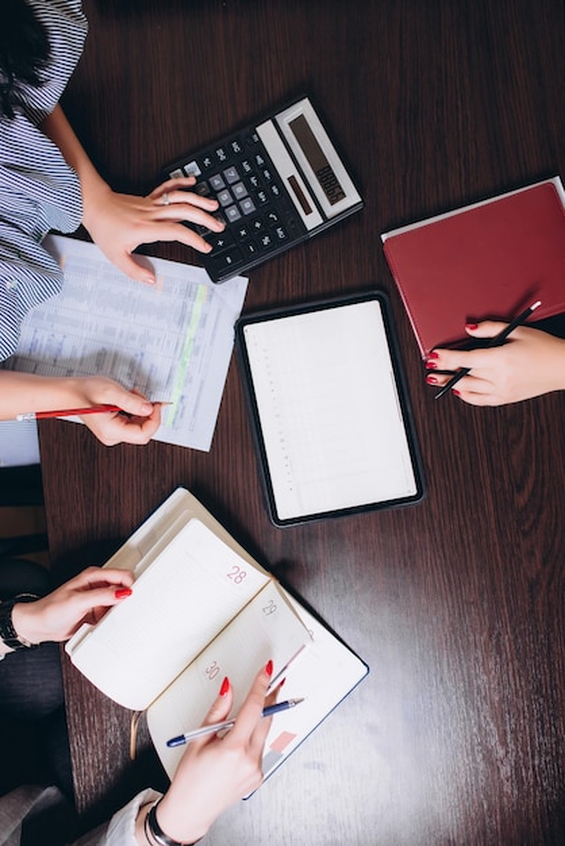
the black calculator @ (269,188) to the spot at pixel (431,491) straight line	38 centimeters
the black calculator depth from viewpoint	110 centimeters
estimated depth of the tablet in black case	109 centimeters
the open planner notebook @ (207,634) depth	105 centimeters
